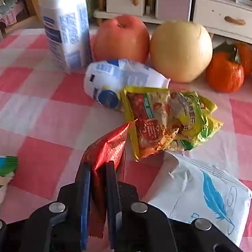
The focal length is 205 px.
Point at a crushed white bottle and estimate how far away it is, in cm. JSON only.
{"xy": [121, 82], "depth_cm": 22.1}
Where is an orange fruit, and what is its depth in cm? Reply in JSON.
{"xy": [225, 72], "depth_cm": 21.0}
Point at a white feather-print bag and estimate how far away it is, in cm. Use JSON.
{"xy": [202, 195], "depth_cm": 13.2}
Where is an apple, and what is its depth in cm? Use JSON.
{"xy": [121, 38], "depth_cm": 22.8}
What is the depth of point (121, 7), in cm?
117.8
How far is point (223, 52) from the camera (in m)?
0.218
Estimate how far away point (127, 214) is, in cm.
7.7
